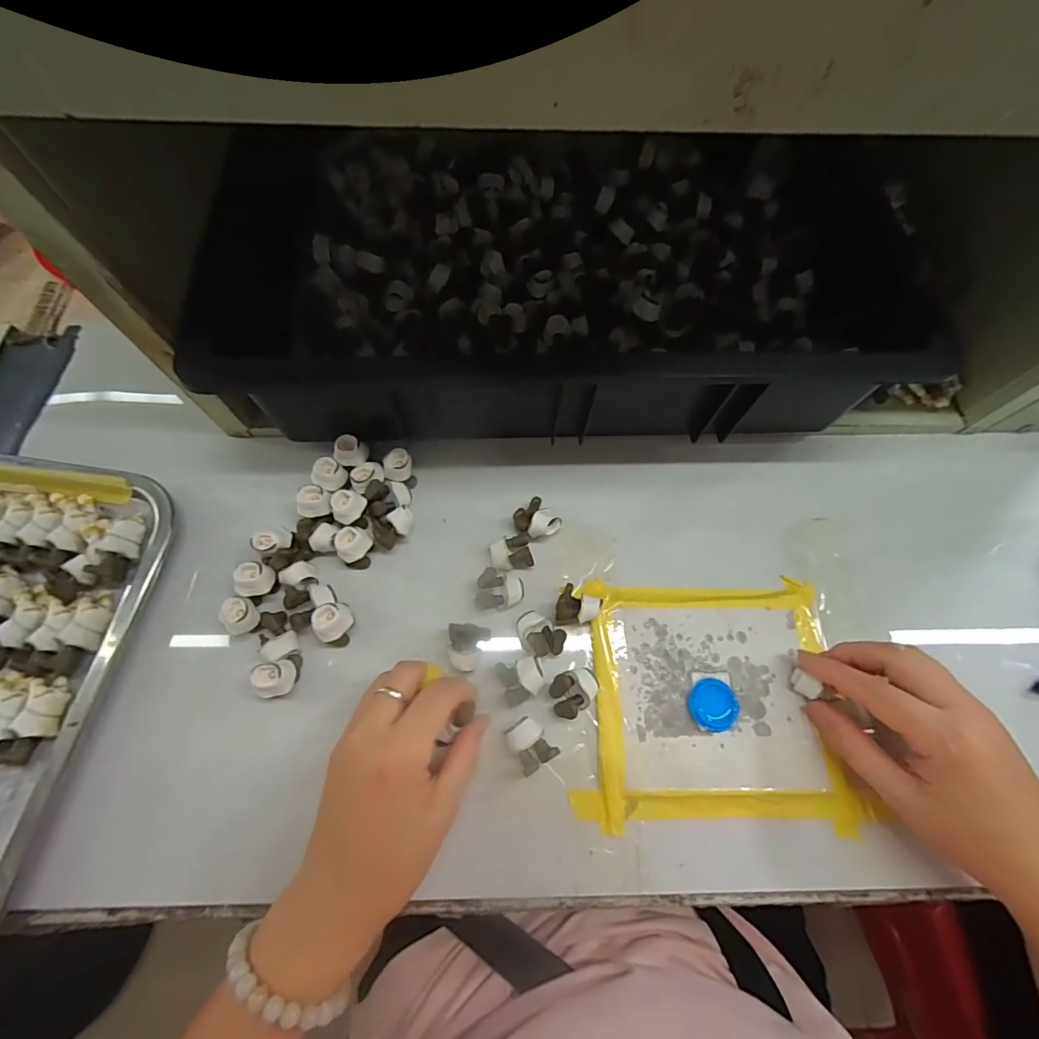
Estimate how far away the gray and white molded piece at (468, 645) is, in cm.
29.0
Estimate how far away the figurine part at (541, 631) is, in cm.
29.5
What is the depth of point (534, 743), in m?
0.261
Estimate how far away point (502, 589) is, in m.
0.291
